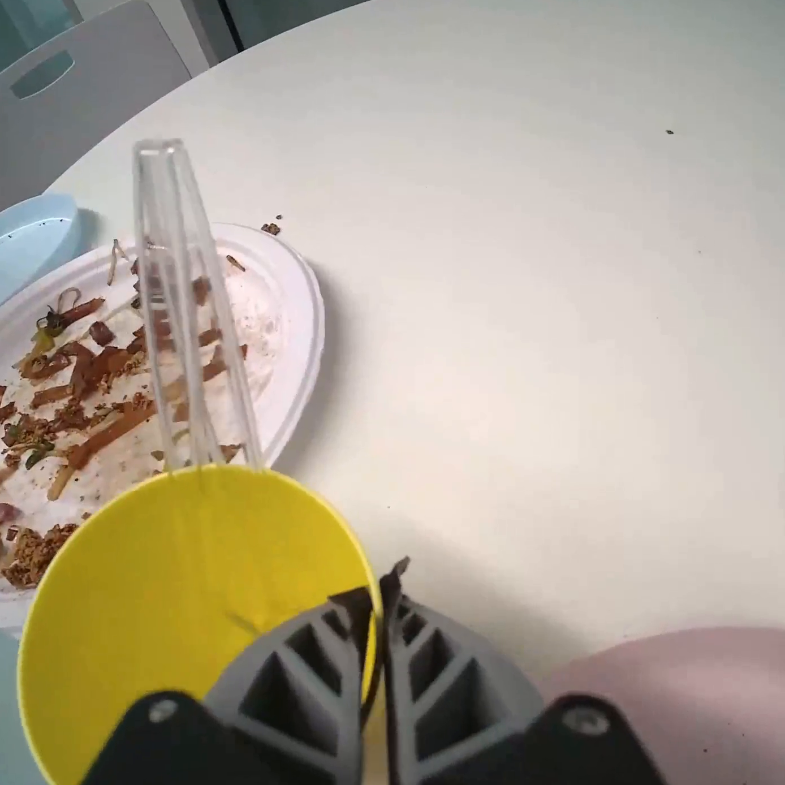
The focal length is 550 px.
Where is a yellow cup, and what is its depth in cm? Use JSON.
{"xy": [201, 559], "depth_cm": 15.9}
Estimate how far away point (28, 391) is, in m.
0.31
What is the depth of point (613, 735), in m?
0.07
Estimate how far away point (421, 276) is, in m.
0.28
